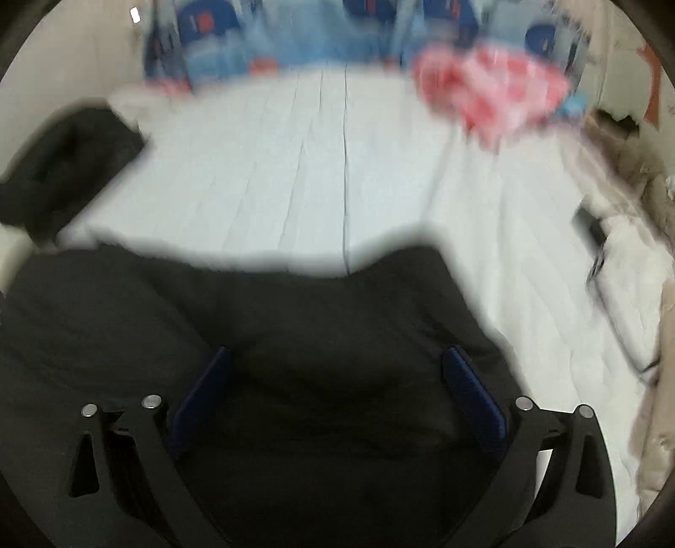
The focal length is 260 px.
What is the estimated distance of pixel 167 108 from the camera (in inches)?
18.62

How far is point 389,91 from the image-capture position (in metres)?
0.352

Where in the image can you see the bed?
(337, 168)

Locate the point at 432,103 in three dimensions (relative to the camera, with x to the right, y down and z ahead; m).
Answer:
(0.151, -0.262, 0.324)

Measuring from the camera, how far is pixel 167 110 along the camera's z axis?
46.7 cm

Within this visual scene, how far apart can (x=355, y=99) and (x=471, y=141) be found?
190 millimetres

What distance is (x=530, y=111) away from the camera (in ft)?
1.012

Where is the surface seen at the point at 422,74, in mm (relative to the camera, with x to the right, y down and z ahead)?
(155, -349, 343)

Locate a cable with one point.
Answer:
(592, 229)

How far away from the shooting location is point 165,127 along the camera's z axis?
39.7 cm

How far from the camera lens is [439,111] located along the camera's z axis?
1.019ft

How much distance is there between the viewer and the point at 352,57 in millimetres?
554

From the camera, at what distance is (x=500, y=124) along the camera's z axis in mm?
297
